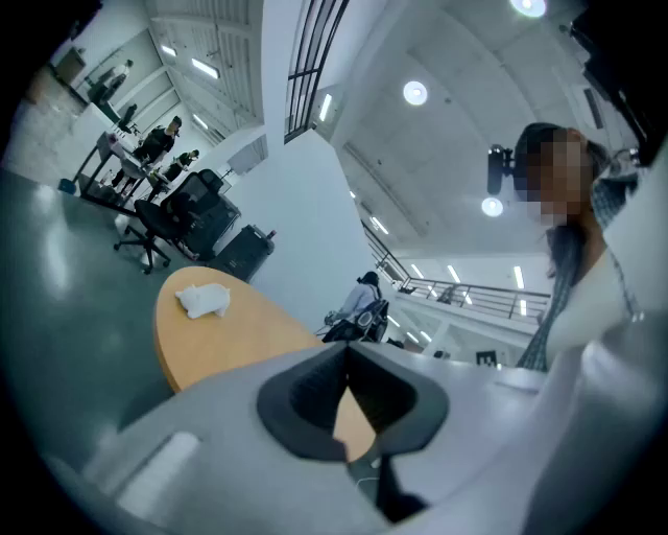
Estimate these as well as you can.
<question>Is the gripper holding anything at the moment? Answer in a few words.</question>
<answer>No, nothing is held</answer>
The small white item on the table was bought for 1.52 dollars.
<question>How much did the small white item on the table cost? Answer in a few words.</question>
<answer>1.52 dollars</answer>
<question>How far is it from the table seen at x=249, y=339 over to the point at x=373, y=163?</question>
<answer>About 6.16 metres.</answer>
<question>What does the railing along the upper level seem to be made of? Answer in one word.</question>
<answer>Metal</answer>
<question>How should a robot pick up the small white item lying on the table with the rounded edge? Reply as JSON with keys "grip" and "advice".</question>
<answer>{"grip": "gentle", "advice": "Approach from above and close the jaws lightly around the middle, since it looks soft."}</answer>
